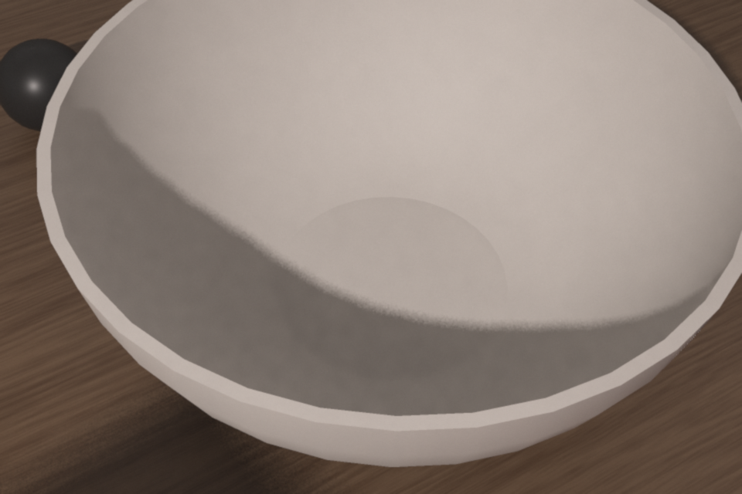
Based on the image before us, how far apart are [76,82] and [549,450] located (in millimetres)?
147

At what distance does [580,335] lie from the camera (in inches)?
9.50

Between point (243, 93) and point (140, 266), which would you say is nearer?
point (140, 266)

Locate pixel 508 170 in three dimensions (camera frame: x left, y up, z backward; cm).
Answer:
(-4.1, 2.3, -28.3)

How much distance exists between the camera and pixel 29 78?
28.6 cm

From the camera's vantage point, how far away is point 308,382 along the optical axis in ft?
0.790

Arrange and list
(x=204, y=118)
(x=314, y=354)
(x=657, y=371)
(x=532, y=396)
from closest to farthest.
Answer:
(x=657, y=371) → (x=532, y=396) → (x=314, y=354) → (x=204, y=118)

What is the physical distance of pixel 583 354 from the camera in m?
0.233

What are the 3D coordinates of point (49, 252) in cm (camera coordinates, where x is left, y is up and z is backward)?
(9.4, -0.2, -27.5)

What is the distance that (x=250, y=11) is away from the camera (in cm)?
27.2

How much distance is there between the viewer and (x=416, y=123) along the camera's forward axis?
0.957ft

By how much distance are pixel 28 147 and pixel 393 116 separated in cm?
11.8

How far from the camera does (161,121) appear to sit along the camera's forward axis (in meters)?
0.259

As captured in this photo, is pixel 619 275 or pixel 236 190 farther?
pixel 236 190

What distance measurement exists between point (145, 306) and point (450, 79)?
0.392 ft

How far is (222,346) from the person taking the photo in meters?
0.239

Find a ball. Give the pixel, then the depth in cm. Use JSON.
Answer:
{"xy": [32, 79], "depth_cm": 28.6}

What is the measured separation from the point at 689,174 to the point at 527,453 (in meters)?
0.081
